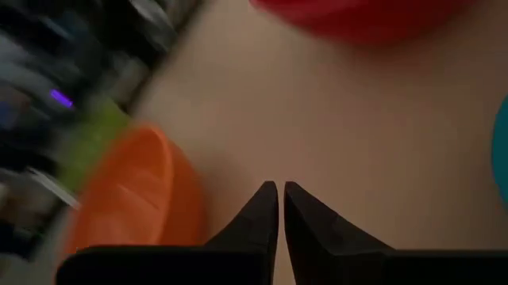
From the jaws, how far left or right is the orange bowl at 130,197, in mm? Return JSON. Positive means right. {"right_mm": -210}
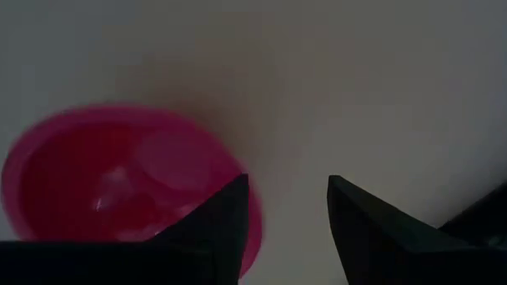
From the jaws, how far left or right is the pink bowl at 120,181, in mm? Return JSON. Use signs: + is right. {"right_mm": -90}
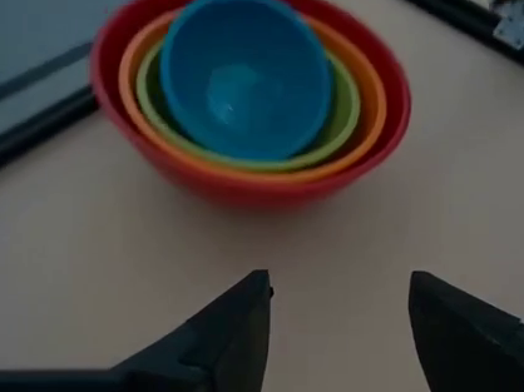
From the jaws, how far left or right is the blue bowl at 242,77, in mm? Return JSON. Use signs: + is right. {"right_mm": -80}
